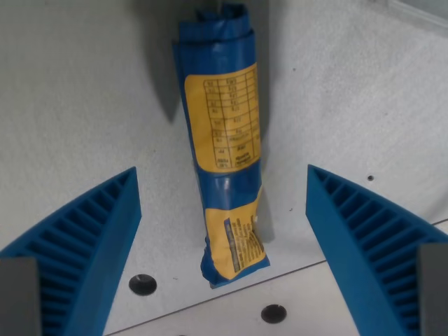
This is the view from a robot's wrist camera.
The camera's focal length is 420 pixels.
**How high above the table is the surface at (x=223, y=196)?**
It's 3.1 centimetres up.

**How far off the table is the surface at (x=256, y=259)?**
Its height is 2.4 centimetres.

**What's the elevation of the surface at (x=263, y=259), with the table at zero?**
Its height is 2.0 centimetres.

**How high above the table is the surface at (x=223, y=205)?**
It's 3.1 centimetres up.

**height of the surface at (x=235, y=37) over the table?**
Its height is 3.2 centimetres.

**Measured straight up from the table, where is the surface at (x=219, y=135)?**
It's 3.2 centimetres up.

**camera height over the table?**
It's 21.5 centimetres up.

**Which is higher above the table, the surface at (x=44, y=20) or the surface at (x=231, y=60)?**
The surface at (x=231, y=60) is higher.

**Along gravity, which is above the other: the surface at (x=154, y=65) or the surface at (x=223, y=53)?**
The surface at (x=223, y=53) is higher.

